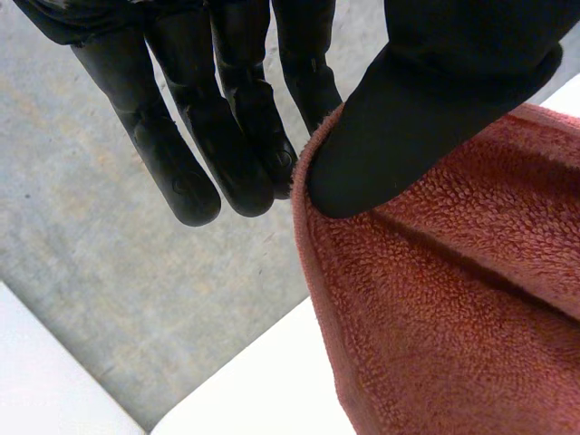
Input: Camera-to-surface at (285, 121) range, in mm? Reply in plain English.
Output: The picture puts the surface at (285, 121) at a depth of 694 mm.
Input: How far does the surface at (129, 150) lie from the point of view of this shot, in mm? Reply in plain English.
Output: Looking through the camera, the surface at (129, 150) is about 648 mm away.
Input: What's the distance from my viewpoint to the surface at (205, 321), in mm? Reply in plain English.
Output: The distance between the lens and the surface at (205, 321) is 688 mm.
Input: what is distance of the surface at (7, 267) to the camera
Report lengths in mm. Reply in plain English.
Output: The z-distance from the camera to the surface at (7, 267) is 626 mm.
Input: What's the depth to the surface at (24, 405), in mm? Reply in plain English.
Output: Looking through the camera, the surface at (24, 405) is about 487 mm away.
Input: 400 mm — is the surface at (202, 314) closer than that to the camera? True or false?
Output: False
